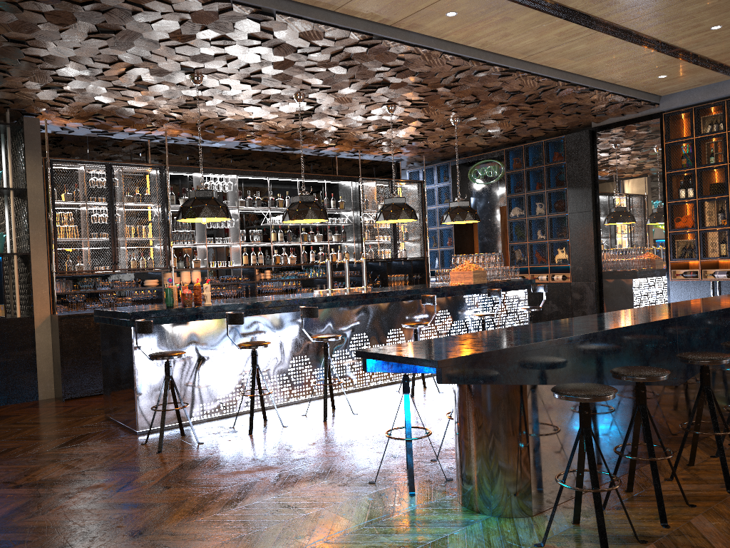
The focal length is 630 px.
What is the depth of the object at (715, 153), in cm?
890.2
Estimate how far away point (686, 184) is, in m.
9.341
